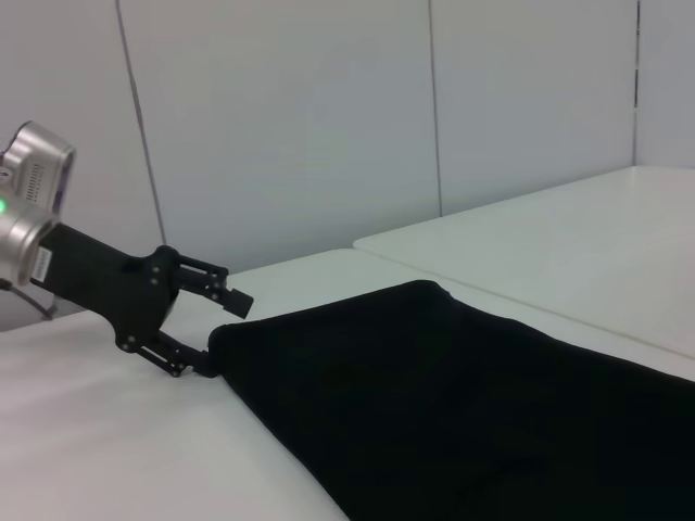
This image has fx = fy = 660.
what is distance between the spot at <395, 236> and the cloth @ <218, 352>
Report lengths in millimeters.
~393 millimeters
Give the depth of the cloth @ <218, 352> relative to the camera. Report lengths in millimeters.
~529 millimeters
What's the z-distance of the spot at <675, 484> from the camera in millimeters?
~330 millimeters
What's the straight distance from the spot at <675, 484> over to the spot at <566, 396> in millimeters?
~100 millimeters
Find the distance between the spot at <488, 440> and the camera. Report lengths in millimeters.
~385 millimeters
